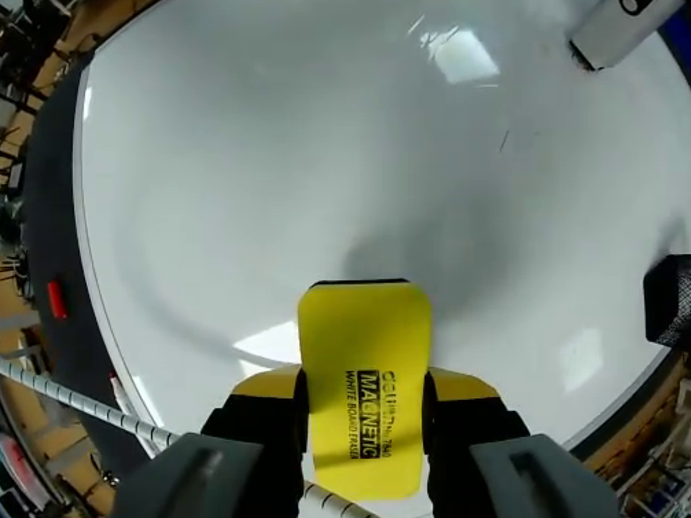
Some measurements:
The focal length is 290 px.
From the camera, point (161, 315) is more distant than the yellow eraser at (366, 390) by 7.7 cm.
From the yellow eraser at (366, 390) to point (510, 318) it is 11.9 cm.
As far as I can tell, point (239, 254) is 17.1 cm from the camera.
As the crow flies, point (161, 315) to point (239, 254) is 7.9 cm.
